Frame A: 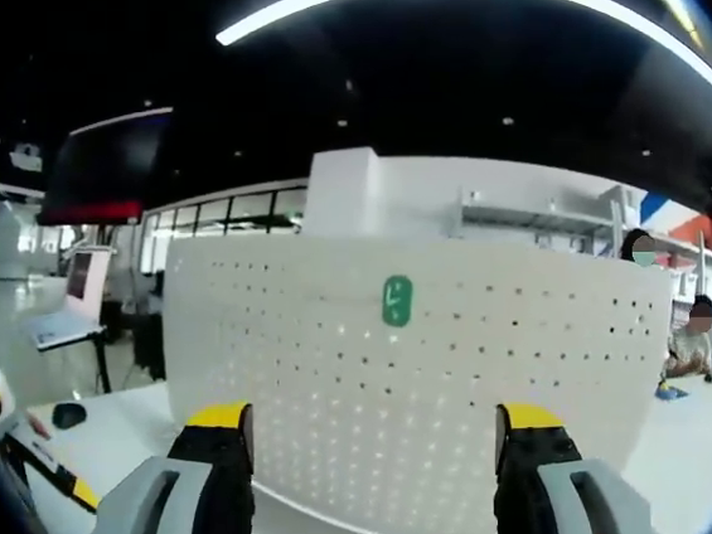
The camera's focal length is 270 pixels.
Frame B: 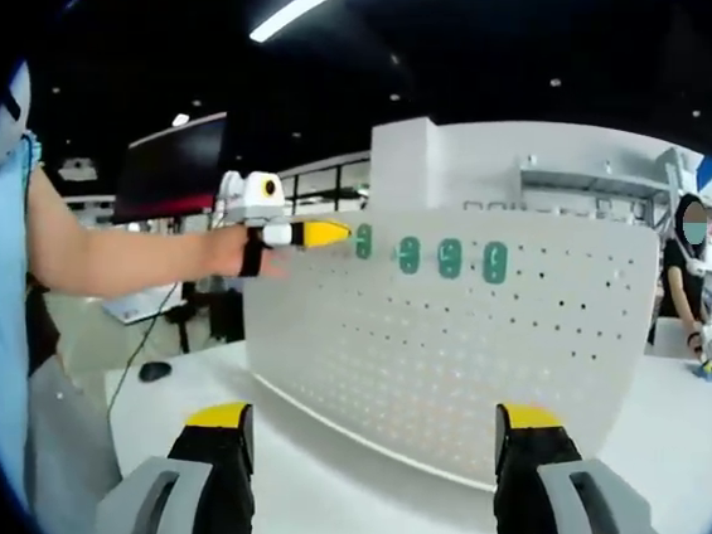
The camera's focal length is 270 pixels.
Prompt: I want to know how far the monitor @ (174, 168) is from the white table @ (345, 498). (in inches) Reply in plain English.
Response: Somewhere around 39.8 in.

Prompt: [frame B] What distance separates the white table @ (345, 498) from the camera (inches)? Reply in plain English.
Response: I'd say 9.9 in.

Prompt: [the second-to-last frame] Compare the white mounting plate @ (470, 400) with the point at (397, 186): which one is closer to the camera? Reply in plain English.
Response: Closer: the white mounting plate @ (470, 400)

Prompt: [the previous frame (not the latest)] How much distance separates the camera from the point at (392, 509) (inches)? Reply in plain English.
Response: The point at (392, 509) sits about 8.2 in away.

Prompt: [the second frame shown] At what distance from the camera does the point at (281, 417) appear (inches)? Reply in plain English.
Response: 17.2 in.

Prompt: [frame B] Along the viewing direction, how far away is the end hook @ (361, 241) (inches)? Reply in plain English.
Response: That's 14.3 in.

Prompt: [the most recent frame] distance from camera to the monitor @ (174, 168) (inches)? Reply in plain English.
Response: Maybe 28.5 in.

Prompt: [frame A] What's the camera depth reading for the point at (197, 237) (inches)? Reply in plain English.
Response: 14.0 in or so.

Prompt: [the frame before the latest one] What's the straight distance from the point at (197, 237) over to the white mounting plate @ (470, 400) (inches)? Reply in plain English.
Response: Just about 16.1 in.

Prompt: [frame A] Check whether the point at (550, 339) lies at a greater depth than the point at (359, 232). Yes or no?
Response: No.

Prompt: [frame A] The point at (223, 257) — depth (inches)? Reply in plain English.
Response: 12.8 in.

